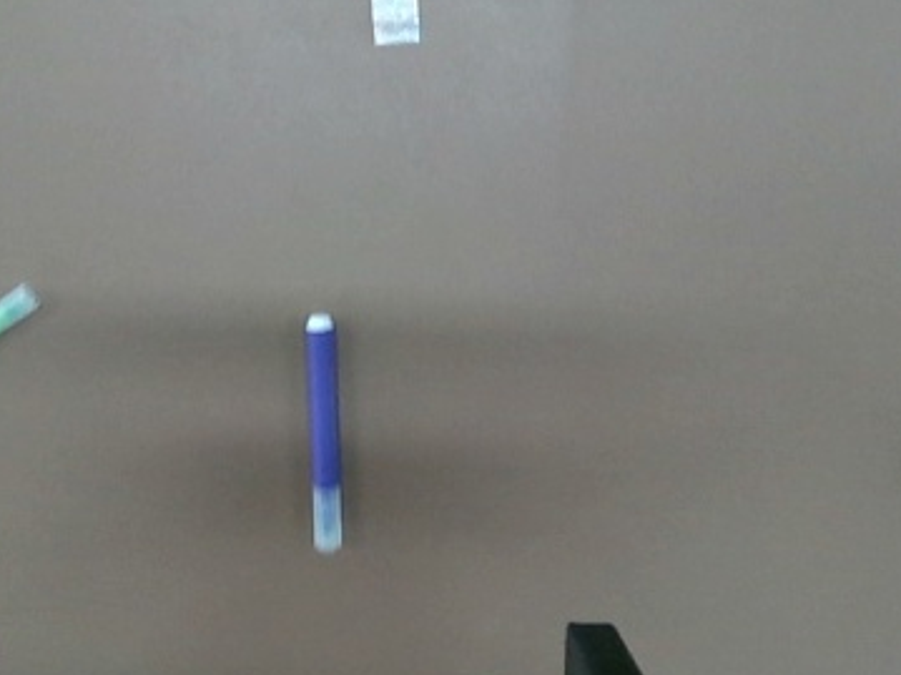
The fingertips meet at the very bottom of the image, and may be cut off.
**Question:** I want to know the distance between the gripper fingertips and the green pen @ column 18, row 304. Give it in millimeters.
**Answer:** 410 millimeters

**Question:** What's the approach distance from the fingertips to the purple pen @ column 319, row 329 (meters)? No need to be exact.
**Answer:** 0.36 meters

